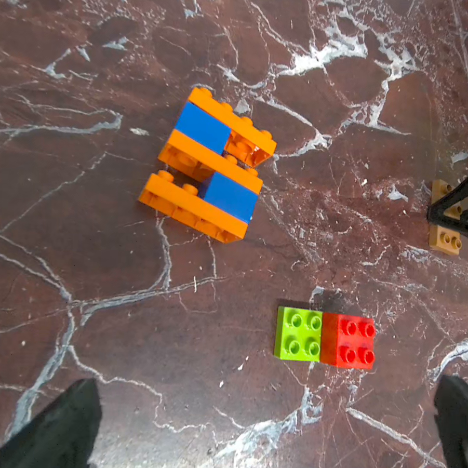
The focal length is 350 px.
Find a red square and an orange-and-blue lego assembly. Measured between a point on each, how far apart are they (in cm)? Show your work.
Red square: pixel (348, 333), depth: about 23.3 cm
Orange-and-blue lego assembly: pixel (213, 140), depth: about 21.5 cm
Offset across the image: about 14.7 cm
Depth offset = 23.3 - 21.5 = 1.8 cm
Total distance = sqrt(offset across the image^2 + depth offset^2) = sqrt(14.7^2 + 1.8^2) = 14.8 cm
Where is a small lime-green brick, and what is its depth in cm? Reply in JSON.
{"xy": [300, 324], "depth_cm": 23.9}
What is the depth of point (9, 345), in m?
0.176
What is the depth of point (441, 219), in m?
0.325
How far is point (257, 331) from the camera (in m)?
0.238
